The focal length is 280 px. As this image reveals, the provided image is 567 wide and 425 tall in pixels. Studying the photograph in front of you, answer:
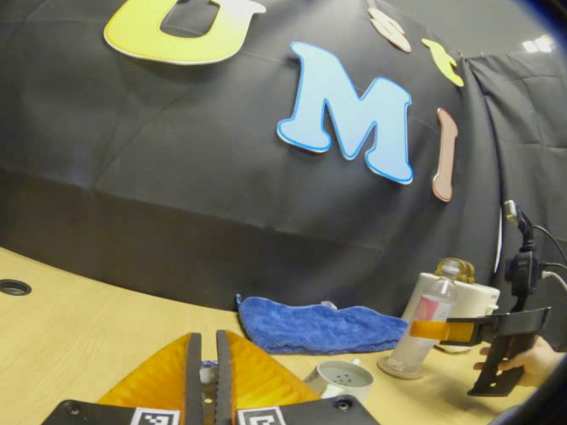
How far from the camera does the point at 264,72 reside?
0.528m

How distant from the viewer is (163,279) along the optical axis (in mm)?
451

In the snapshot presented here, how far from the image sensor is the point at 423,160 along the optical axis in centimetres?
68.0

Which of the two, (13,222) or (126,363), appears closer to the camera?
(126,363)

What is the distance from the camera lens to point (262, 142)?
0.517 m

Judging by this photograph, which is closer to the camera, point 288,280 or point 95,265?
point 95,265

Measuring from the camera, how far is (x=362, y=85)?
62.0 centimetres

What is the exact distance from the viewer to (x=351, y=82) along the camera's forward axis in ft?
1.991

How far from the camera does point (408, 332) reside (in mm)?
359

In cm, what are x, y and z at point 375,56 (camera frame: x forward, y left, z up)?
(65.5, -31.3, 50.4)

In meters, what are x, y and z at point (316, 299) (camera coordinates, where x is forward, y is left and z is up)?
(0.569, -0.082, -0.212)

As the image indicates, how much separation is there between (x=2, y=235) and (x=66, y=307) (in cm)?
27.6

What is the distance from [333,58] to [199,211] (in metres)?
0.550

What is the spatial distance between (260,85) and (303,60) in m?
0.157

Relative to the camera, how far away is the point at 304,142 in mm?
547

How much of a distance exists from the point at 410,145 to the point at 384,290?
0.419 meters

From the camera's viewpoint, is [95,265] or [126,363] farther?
[95,265]

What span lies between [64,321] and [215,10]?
75.8 cm

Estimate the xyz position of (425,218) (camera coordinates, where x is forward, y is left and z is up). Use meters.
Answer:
(0.680, -0.397, -0.016)

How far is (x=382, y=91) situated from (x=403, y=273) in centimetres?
53.2

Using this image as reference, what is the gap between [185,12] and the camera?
43.9 centimetres
